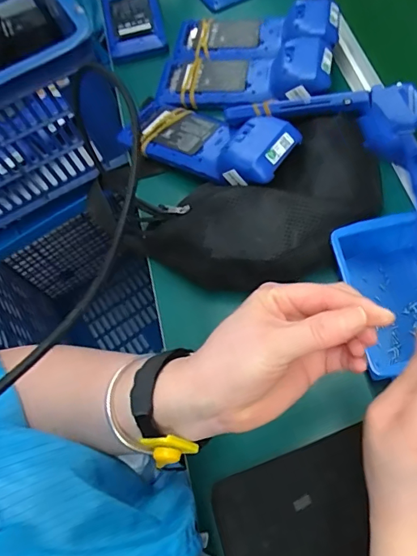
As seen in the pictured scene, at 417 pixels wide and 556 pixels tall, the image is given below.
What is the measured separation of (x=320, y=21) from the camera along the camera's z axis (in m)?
0.556

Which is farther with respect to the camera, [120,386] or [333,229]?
[333,229]

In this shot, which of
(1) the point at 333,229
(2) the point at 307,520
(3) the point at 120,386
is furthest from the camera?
(1) the point at 333,229

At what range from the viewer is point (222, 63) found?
594mm

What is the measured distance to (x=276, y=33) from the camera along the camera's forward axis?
59.5 cm

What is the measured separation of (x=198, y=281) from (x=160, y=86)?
304 mm

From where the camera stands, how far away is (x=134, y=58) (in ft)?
2.137

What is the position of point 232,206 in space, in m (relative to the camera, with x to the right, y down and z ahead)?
(0.030, -0.070, 0.443)

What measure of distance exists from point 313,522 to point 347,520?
0.027 metres

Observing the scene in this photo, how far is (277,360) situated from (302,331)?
0.022 m

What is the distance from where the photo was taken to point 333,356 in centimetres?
27.7

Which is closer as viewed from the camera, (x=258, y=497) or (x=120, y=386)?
(x=120, y=386)

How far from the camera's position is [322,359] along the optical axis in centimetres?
27.7

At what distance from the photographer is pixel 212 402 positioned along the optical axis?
259mm

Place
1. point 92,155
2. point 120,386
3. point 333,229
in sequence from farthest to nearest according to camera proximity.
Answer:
point 92,155 → point 333,229 → point 120,386

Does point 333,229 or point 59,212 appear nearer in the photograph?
point 333,229

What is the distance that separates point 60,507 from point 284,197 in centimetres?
30.7

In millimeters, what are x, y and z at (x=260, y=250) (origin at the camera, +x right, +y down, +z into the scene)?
(56, -26, 424)

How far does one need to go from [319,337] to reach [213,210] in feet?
0.768

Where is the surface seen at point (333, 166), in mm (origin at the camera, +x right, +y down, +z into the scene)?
(131, -112, 432)

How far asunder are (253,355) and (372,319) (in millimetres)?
69

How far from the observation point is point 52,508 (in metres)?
0.267

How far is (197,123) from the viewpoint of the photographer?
0.541m
